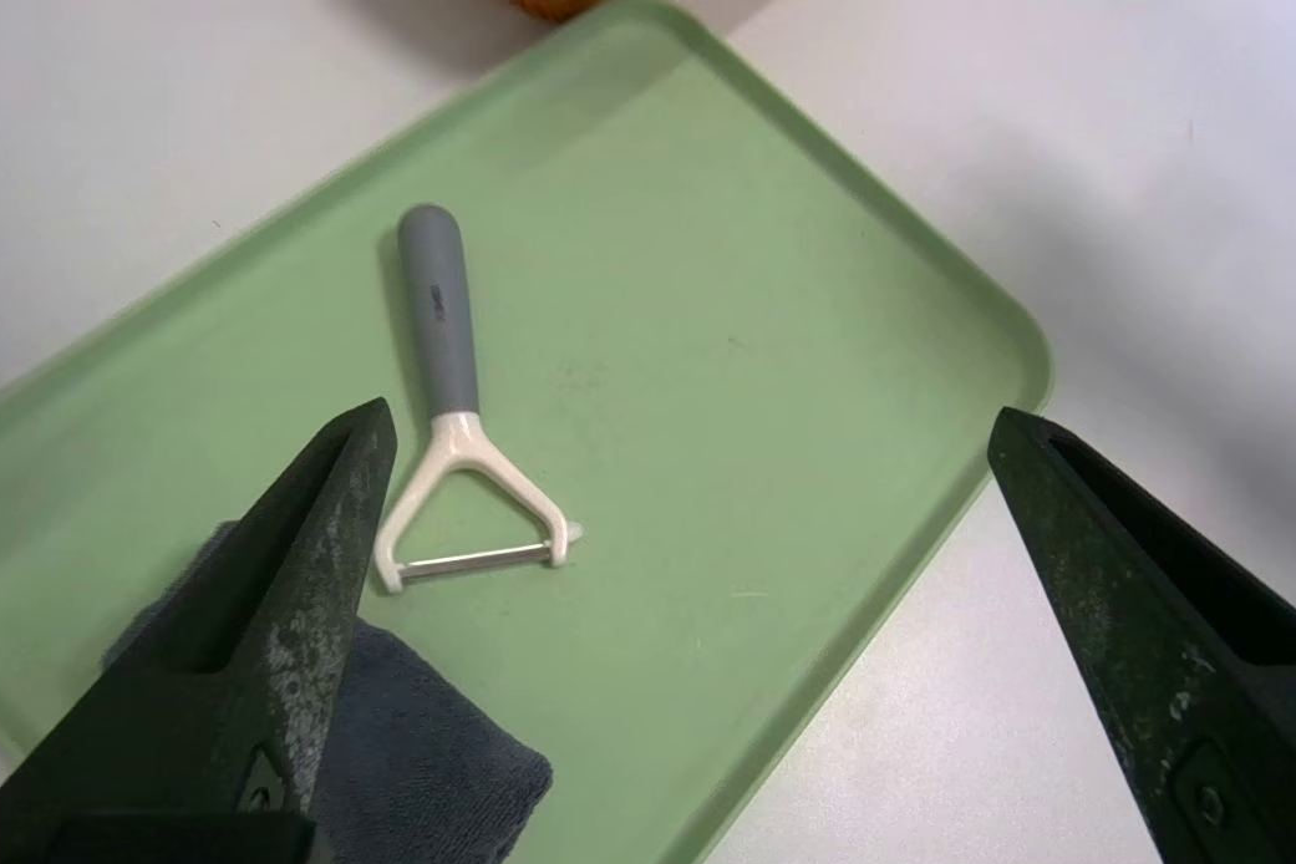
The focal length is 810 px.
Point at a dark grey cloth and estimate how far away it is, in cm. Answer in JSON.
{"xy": [432, 779], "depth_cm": 21.5}
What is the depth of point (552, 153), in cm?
34.9
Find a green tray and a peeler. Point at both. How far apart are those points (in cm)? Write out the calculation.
Green tray: pixel (758, 356), depth ≈ 33.5 cm
Peeler: pixel (460, 450), depth ≈ 28.2 cm
Offset in the image plane ≈ 12.0 cm
Depth offset = 33.5 - 28.2 = 5.3 cm
Total distance = √(offset in the image plane² + depth offset²) = √(12.0² + 5.3²) = 13.1 cm
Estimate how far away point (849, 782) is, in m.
0.285
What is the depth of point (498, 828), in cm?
21.8
